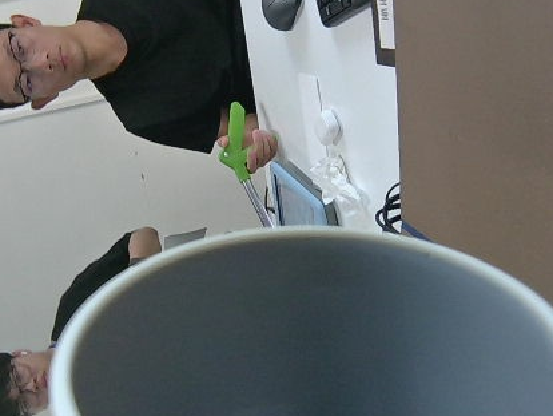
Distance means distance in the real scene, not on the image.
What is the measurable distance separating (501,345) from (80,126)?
2.413 meters

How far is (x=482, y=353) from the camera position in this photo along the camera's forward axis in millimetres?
124

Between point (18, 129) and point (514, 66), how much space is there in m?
2.186

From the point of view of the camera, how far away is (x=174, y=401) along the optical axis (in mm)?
131

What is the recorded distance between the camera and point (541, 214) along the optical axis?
0.458 meters

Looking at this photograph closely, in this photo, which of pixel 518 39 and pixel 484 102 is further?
pixel 484 102

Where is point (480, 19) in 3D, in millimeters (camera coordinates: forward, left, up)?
(459, -148, 138)

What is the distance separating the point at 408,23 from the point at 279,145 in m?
0.687

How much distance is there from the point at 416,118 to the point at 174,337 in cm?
47.8

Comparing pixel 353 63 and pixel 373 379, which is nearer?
pixel 373 379

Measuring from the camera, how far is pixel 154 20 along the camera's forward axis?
1.316 m

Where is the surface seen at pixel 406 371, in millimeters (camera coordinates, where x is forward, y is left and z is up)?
(136, -28, -35)

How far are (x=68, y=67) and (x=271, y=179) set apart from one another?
49.6 centimetres

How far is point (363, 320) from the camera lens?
0.139 meters

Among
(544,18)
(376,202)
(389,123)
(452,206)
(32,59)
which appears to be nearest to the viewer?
(544,18)

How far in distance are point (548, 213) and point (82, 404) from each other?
41.5 centimetres

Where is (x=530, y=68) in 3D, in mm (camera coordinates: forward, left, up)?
(427, -172, 94)

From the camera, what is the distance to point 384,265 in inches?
5.24

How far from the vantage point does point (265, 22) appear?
3.665 feet

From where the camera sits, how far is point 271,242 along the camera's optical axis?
0.133m

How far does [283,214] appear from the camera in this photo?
1.220 metres

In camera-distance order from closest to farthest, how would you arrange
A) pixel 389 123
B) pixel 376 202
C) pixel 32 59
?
pixel 389 123
pixel 376 202
pixel 32 59

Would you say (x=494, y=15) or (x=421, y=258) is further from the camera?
(x=494, y=15)
